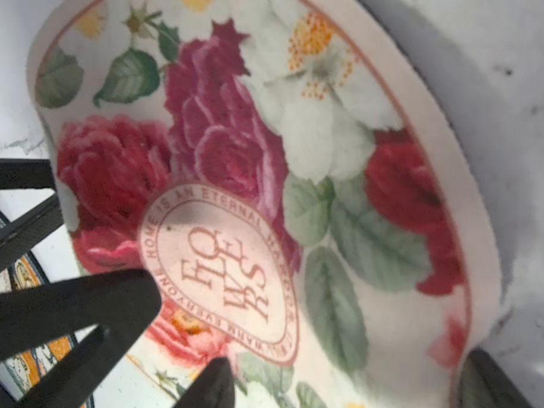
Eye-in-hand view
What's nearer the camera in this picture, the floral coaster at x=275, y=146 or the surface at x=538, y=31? The surface at x=538, y=31
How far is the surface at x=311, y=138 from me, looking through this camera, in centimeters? 9.0 cm
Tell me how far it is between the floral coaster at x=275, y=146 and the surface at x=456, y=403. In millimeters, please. 71 mm
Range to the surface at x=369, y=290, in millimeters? 94 mm
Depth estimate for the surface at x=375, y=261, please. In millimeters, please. 90 mm
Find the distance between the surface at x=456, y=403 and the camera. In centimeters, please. 9.3 cm
